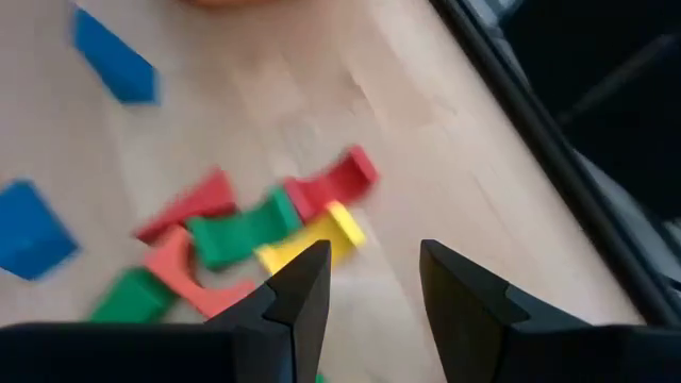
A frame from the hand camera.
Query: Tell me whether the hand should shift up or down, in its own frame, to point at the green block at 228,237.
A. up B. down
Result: B
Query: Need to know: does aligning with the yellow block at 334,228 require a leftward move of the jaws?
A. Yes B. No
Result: A
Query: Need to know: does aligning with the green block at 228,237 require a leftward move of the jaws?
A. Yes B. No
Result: A
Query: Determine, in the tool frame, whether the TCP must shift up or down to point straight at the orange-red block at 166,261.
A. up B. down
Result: B
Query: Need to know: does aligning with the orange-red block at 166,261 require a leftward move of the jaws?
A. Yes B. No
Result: A
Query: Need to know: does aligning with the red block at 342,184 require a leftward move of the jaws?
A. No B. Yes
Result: B
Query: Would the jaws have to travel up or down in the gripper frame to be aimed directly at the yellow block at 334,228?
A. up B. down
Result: B
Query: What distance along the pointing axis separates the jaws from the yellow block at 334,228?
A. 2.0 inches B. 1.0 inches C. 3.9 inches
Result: C
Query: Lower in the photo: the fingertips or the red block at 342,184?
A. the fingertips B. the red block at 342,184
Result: A
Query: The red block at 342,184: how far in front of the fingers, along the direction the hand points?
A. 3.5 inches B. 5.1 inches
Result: B
